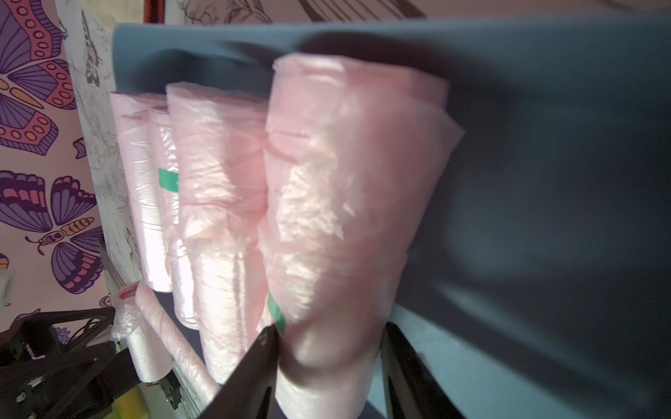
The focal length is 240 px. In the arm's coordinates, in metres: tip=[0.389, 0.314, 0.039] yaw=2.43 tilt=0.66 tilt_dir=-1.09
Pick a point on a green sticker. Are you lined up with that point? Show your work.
Green sticker: pixel (276, 311)
Where the gripper would land, going straight down: (331, 340)
Offset right in the picture ~ -0.011 m
Offset up in the picture ~ 0.018 m
Picture right, in the arm's axes = (cos(yaw), sin(yaw)) = (cos(2.43), sin(2.43)) = (-0.757, 0.653)
Picture up, in the arm's axes = (-sin(yaw), cos(yaw)) = (-0.653, -0.757)
Move = offset right * picture right + offset up * picture up = -0.011 * (-0.757, 0.653) + 0.018 * (-0.653, -0.757) = (-0.003, -0.021) m
Target = tip + move = (0.389, 0.314) + (-0.003, -0.021) = (0.386, 0.293) m
Length of the move = sqrt((-0.003)**2 + (-0.021)**2) = 0.021 m
Lined up (within 0.02 m)? 0.021 >= 0.02, so no
